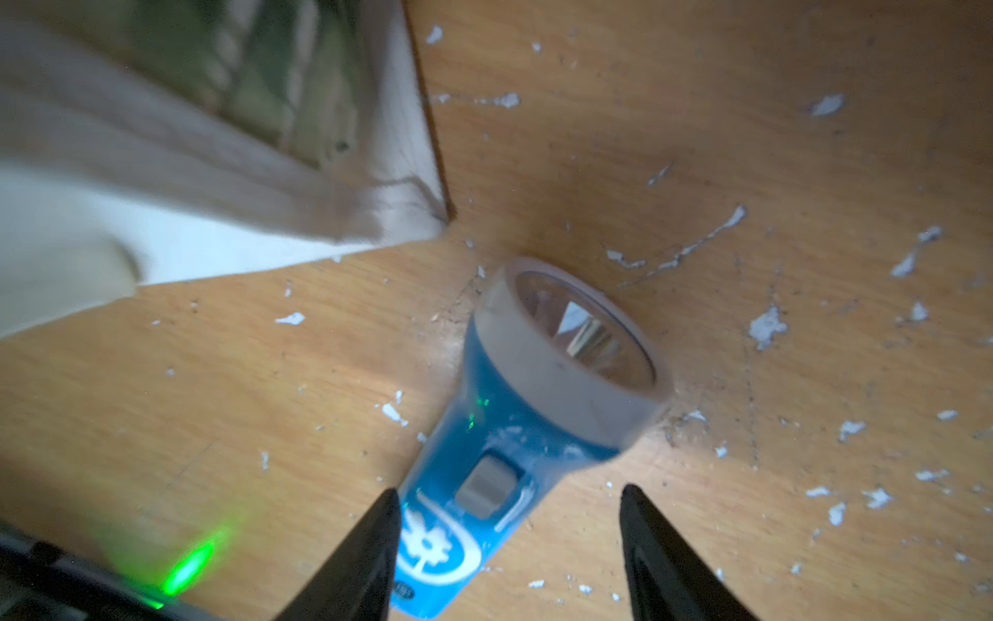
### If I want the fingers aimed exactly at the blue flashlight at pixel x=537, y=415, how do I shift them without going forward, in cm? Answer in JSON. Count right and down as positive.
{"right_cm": 0.2, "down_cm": -4.3}

